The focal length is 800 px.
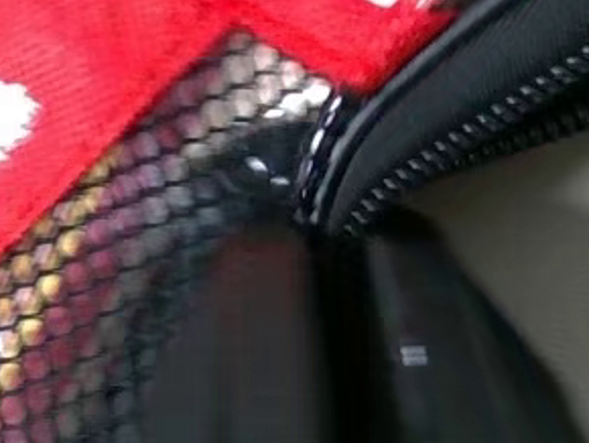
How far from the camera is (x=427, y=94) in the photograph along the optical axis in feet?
0.25

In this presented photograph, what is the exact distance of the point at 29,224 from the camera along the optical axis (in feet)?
0.33

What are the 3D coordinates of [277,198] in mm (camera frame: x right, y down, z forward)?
(-2, -3, 87)

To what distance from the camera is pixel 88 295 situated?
9.6 centimetres

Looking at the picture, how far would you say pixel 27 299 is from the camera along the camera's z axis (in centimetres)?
10.0

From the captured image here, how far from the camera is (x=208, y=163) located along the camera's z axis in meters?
0.09

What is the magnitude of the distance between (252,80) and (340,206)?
18 millimetres

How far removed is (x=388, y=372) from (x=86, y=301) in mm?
43

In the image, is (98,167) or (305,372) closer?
(305,372)

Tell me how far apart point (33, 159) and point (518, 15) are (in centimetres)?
6.2

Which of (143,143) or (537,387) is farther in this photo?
(143,143)

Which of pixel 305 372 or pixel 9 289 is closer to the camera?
pixel 305 372

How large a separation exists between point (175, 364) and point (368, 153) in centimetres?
2.8

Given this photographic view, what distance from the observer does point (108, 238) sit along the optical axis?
9.5cm

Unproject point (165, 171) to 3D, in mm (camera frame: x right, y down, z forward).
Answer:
(-15, -6, 93)

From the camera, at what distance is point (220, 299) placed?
2.87 inches

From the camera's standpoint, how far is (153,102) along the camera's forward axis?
94 millimetres

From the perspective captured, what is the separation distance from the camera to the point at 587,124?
0.295 feet

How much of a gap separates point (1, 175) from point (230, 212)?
0.04 metres

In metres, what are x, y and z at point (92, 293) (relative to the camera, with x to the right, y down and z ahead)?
(-0.024, 0.009, 0.096)

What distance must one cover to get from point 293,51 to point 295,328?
0.107 feet
